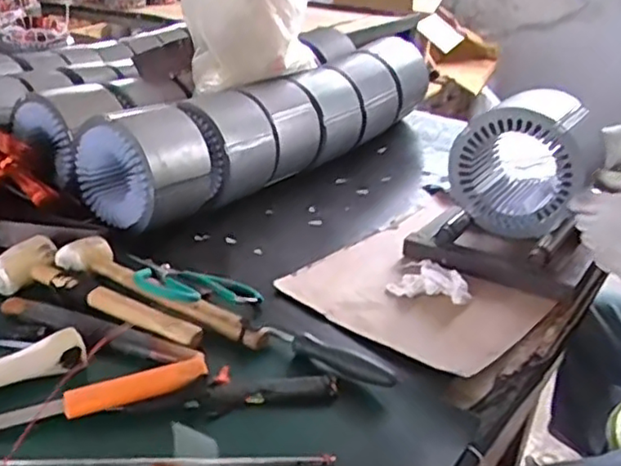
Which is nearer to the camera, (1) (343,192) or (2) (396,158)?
(1) (343,192)

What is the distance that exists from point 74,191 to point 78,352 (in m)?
0.39

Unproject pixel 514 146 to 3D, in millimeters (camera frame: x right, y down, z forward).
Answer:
(348, -147, 1132)

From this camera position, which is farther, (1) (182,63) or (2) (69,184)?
(1) (182,63)

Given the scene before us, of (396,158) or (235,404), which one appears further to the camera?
(396,158)

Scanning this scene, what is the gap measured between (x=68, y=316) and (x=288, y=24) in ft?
2.19

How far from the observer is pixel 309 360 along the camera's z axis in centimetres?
61.2

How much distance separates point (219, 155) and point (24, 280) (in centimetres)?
31.7

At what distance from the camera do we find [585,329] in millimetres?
1276

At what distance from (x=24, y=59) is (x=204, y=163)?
22.46 inches

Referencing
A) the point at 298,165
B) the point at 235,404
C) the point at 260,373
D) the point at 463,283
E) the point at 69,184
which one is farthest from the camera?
the point at 298,165

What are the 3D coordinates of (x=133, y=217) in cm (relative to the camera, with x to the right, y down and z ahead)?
(-22.7, -2.0, 82.0)

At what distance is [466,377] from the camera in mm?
595

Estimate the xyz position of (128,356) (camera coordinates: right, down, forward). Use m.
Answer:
(-0.168, 0.115, 0.592)

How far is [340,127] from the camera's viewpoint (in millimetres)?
1159

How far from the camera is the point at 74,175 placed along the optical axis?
2.914 feet

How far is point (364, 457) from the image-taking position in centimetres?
51.3

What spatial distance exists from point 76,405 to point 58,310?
0.520ft

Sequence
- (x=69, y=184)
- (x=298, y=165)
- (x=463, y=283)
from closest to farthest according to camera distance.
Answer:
(x=463, y=283) < (x=69, y=184) < (x=298, y=165)

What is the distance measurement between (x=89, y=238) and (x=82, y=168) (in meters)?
0.18

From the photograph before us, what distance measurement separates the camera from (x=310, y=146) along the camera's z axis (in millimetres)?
1107

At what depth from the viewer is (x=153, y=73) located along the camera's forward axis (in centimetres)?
108.6

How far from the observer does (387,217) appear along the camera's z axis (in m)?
0.99
